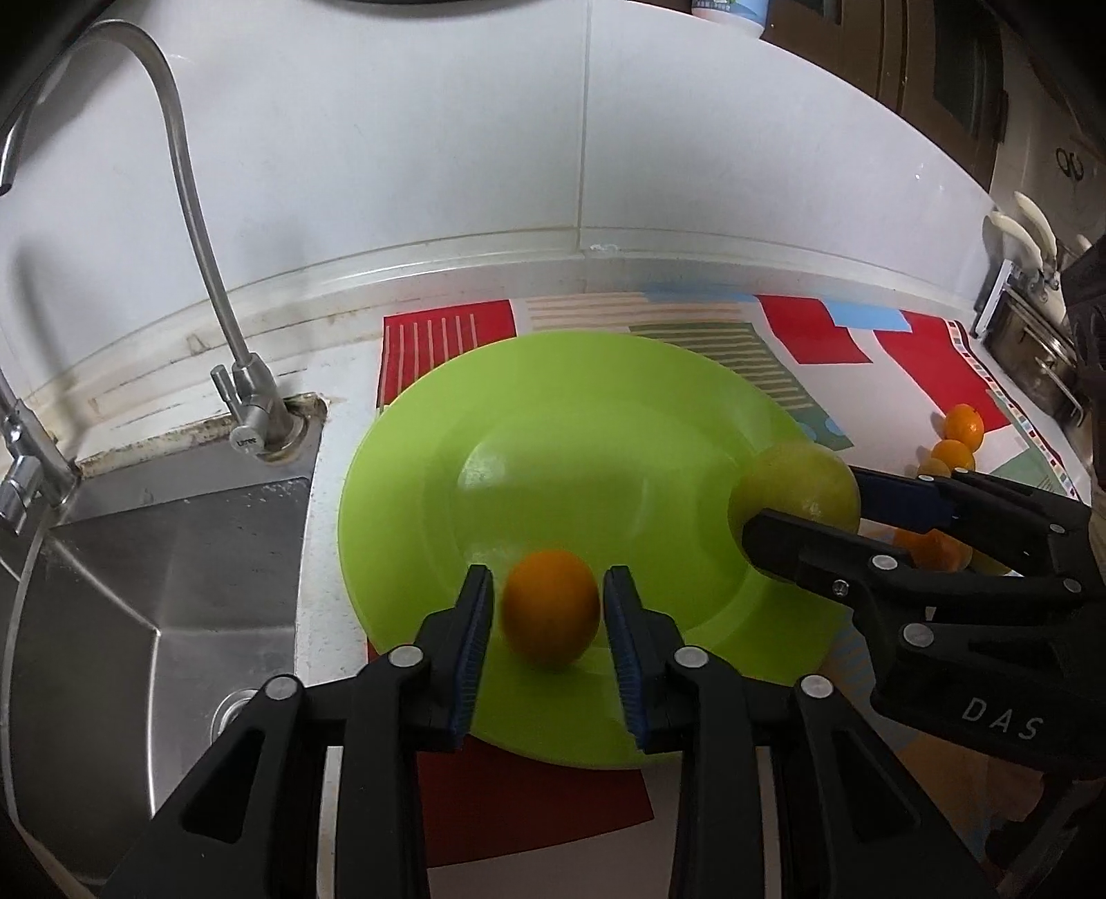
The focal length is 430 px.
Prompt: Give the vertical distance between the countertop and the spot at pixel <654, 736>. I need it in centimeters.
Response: 6.6 centimeters

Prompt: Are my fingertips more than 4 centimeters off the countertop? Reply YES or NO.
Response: NO

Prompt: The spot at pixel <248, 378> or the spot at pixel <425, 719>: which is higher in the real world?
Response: the spot at pixel <425, 719>

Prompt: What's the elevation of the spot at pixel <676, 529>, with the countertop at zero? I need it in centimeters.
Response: 0.0 centimeters

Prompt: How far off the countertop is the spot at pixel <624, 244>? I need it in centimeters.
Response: 3.6 centimeters

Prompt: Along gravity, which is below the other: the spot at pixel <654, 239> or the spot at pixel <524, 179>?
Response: the spot at pixel <654, 239>

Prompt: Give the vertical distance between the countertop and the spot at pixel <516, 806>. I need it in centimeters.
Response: 0.0 centimeters

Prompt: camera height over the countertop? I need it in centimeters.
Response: 14.5 centimeters

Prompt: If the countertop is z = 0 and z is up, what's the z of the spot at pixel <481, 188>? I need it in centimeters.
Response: 7.9 centimeters

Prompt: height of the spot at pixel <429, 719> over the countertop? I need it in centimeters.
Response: 6.3 centimeters

